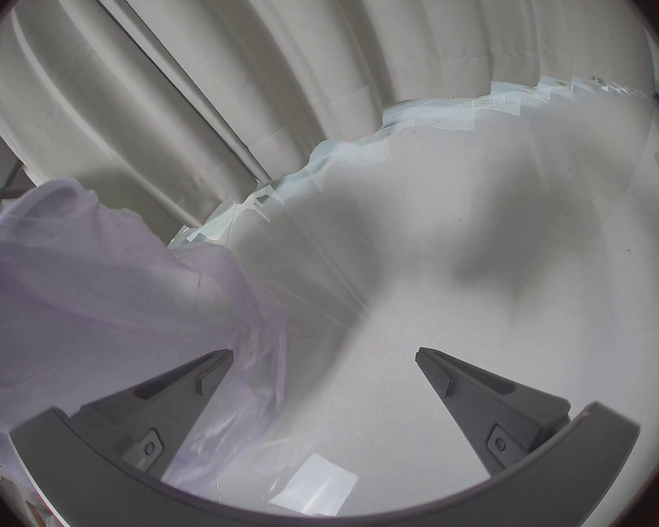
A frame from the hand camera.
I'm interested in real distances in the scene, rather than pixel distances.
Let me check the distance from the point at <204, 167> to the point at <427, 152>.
approximately 37.5 cm

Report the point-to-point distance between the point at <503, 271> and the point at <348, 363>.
approximately 17.2 cm

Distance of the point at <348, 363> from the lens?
approximately 17.4 cm

